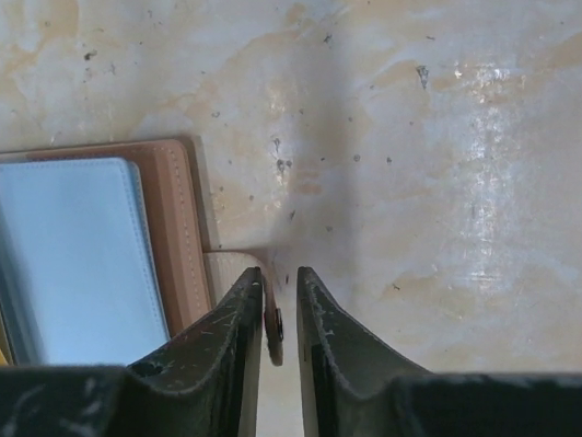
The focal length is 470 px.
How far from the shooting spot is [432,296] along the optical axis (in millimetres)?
163

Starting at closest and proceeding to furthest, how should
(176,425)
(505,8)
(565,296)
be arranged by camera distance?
1. (176,425)
2. (505,8)
3. (565,296)

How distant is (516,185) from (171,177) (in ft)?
0.373

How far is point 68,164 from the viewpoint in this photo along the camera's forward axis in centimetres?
15.3

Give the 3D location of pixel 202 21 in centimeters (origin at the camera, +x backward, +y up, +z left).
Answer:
(-14.7, 6.2, 2.8)

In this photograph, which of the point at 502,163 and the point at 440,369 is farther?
the point at 440,369

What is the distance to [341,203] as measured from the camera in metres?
0.158

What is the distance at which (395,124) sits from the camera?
0.148m

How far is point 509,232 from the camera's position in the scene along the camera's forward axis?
0.152 meters

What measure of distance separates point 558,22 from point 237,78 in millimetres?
96

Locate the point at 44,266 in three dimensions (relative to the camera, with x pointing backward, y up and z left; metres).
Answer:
(-0.168, -0.017, 0.088)

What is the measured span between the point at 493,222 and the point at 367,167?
0.147ft

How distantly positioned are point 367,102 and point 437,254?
5.5cm

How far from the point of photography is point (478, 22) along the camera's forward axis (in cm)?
13.6

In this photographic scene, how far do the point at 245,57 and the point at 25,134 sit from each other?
0.085 meters

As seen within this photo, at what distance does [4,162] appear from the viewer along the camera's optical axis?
166 mm

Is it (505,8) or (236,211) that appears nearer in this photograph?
(505,8)

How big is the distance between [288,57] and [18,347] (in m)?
0.150

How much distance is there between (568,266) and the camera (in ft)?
0.501

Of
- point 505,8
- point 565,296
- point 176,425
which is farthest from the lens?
point 565,296

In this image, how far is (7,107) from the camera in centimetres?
16.6

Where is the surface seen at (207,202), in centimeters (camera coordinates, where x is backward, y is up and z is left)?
(-16.5, 0.6, 2.9)
